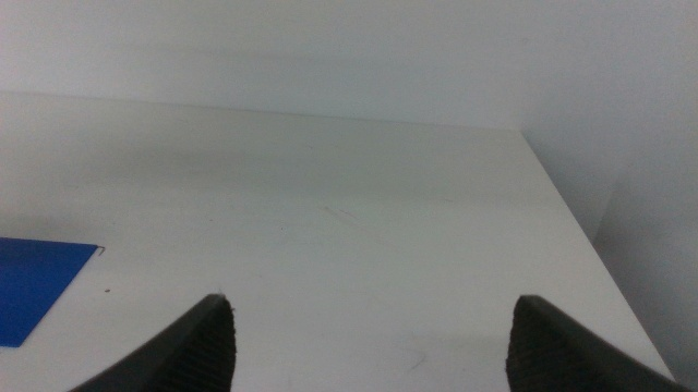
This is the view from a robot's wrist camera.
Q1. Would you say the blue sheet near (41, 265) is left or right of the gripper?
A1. left

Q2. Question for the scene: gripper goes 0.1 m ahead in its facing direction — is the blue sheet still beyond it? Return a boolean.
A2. true

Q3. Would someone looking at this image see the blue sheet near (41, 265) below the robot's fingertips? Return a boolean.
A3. false

